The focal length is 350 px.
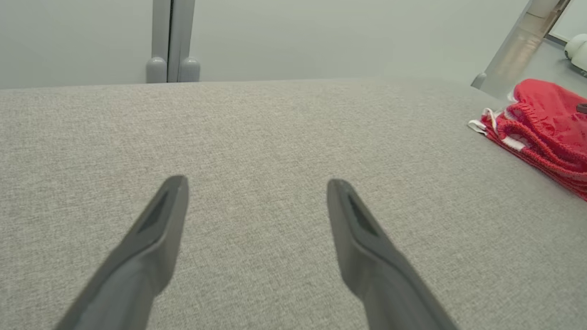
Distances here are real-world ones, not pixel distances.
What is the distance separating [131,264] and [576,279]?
1.035 feet

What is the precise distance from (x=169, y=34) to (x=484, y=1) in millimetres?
832

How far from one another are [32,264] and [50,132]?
11.2 cm

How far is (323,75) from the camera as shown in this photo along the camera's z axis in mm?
886

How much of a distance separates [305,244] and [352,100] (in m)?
0.24

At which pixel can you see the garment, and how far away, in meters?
(575,143), 0.381 meters

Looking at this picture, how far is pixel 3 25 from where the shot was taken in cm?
47.7

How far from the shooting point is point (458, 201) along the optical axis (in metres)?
0.29

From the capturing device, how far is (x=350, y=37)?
0.85 m

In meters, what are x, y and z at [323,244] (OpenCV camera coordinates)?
(0.018, 0.048, 0.212)

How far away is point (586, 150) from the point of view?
0.37 m

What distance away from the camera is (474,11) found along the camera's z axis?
98.5 cm

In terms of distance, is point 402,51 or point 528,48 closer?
point 402,51

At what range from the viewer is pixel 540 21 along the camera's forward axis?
4060 mm

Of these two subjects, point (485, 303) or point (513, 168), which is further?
point (513, 168)

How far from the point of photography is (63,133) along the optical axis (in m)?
0.22

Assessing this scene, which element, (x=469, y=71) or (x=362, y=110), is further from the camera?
(x=469, y=71)

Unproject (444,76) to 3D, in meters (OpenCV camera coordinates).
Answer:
(0.448, -0.264, 1.100)
